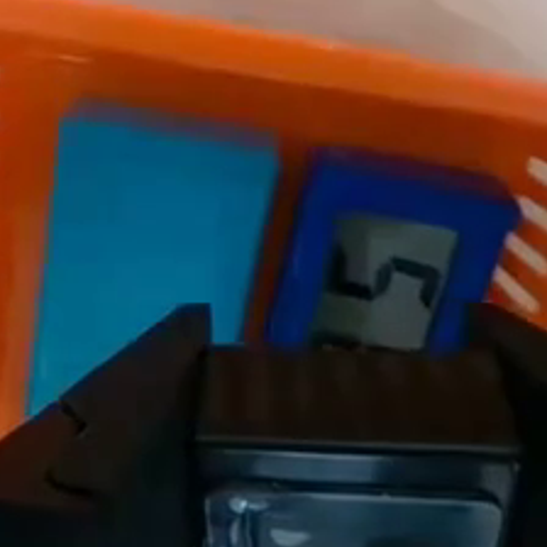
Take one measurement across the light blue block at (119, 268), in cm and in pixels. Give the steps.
Actual size ≈ 3.4 cm
Edge pixels: (44, 259), (250, 284)
Apparent size = √((250 − 44)² + (284 − 259)²) = 208 px
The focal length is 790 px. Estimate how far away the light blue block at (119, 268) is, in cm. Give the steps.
Distance = focal length × actual size / apparent size = 790 × 3.4 / 208 = 12.9 cm
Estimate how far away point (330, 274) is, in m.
0.13
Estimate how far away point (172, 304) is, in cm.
13.3
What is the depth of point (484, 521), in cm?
7.9
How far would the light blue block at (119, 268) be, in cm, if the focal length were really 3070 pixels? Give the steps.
Distance = focal length × actual size / apparent size = 3070 × 3.4 / 208 = 50.2 cm
